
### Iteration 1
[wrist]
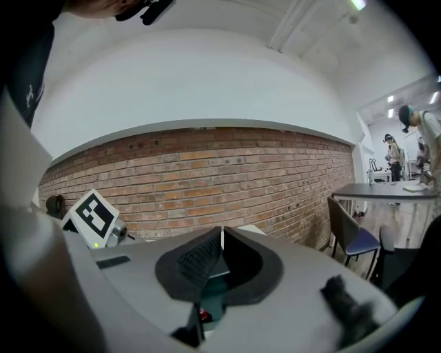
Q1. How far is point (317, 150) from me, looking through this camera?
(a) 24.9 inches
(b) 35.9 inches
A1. b

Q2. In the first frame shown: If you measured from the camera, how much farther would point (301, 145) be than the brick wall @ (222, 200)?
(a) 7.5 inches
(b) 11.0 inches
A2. a

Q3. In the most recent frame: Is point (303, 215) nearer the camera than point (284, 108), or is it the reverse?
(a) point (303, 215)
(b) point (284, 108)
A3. b


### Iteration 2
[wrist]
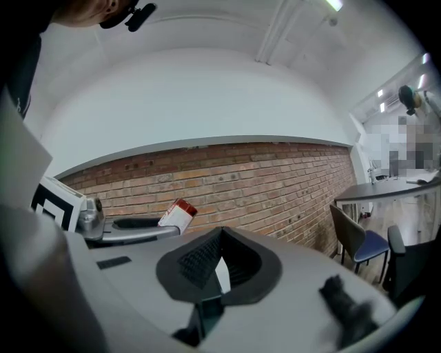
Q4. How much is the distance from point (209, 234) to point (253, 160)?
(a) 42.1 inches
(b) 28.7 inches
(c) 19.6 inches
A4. b

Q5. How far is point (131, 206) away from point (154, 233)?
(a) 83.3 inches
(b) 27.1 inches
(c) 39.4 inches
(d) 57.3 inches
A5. b

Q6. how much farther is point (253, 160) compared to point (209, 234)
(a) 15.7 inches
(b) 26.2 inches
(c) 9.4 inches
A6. b

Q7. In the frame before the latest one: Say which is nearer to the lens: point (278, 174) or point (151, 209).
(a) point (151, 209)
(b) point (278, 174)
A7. a

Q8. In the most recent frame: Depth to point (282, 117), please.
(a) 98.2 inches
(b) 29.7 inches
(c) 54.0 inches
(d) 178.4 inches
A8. b

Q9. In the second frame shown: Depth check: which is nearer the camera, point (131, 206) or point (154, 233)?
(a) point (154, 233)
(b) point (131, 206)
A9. a

